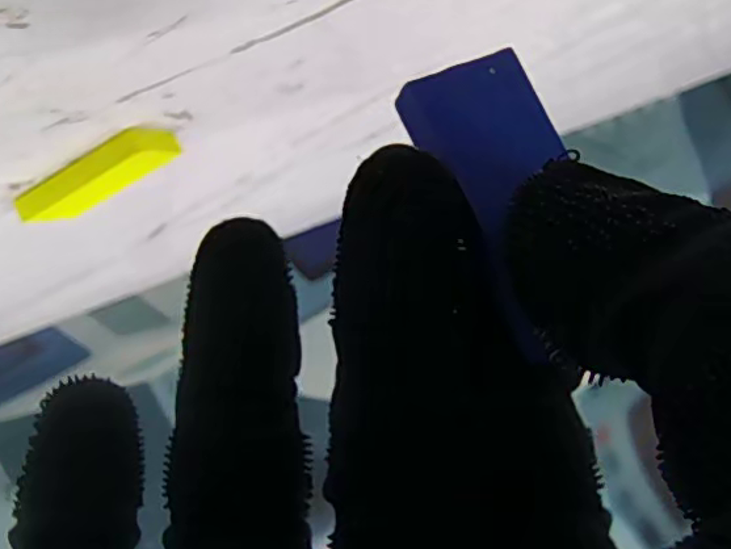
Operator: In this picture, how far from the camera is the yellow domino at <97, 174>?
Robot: It's 193 millimeters away.
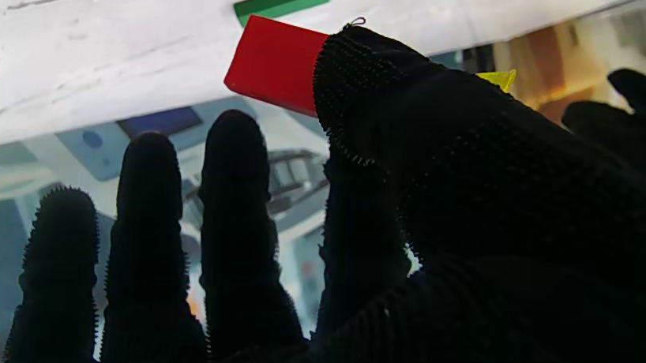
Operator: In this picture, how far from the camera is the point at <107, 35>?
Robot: It's 162 millimeters away.
